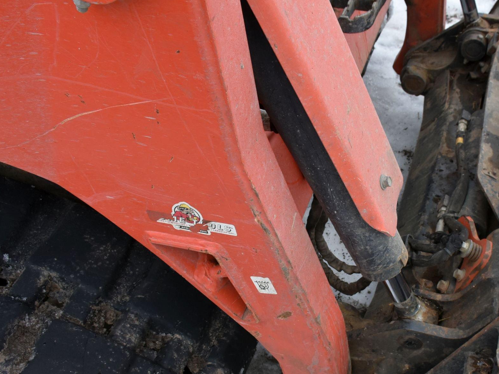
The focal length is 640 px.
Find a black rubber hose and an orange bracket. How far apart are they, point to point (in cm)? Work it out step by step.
Black rubber hose: pixel (327, 269), depth ≈ 154.8 cm
Orange bracket: pixel (477, 262), depth ≈ 134.1 cm
Offset across the image ≈ 31.8 cm
Depth offset = 154.8 - 134.1 = 20.7 cm
Total distance = √(offset across the image² + depth offset²) = √(31.8² + 20.7²) = 37.9 cm
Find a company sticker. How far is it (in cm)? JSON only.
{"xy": [195, 221], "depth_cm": 96.3}
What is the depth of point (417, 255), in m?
1.38
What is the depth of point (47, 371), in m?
1.18
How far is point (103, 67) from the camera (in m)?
0.80
